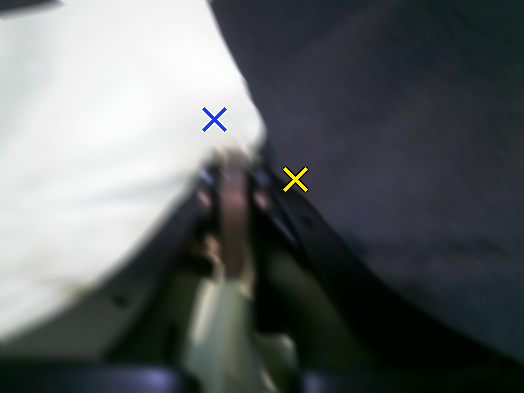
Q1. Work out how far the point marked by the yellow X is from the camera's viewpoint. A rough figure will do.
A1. 148 mm

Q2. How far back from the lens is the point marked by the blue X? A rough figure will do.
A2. 142 mm

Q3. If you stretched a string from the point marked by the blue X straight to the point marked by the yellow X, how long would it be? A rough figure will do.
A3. 48 mm

